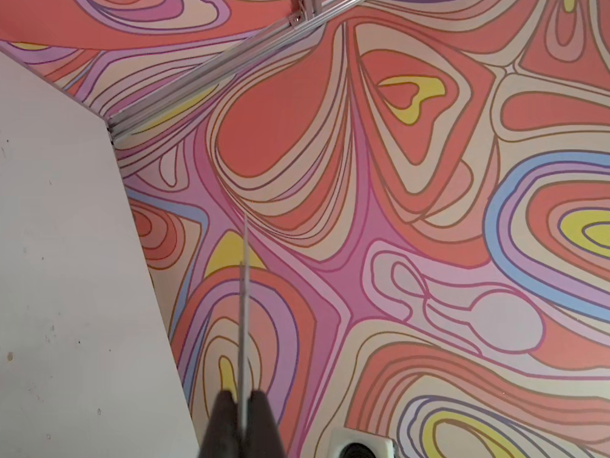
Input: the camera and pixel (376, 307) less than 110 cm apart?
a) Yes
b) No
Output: a
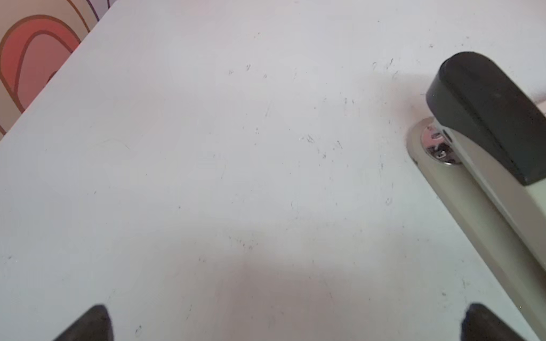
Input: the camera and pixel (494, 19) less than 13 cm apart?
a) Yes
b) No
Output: b
